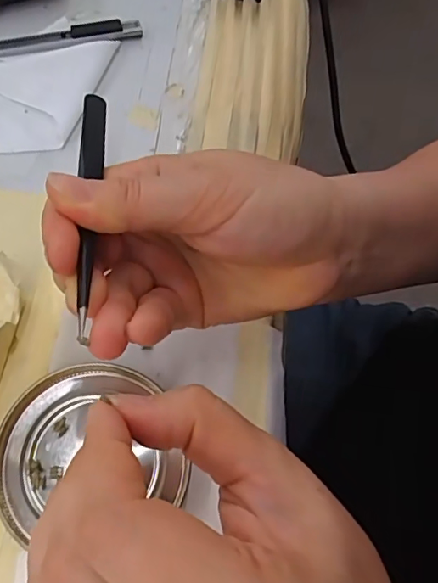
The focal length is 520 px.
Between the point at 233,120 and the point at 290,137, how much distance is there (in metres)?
0.037

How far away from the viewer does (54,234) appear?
0.166m

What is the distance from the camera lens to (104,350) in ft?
0.510

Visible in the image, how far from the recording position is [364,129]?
1.887m

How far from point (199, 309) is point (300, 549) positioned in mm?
99

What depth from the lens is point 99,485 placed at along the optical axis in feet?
0.399

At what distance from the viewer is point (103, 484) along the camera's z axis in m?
0.121

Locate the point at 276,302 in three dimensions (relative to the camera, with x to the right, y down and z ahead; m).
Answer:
(0.022, 0.004, 0.212)

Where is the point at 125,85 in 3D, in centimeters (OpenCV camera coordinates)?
(-5.9, -12.6, 31.2)

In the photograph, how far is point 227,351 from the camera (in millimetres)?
247

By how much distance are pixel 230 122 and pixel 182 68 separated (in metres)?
0.057

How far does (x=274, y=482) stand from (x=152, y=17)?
312mm

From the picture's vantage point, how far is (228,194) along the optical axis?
0.180m

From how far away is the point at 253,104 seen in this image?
1.011ft

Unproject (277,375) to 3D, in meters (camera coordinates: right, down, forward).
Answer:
(0.026, 0.039, 0.252)

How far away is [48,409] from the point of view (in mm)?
227
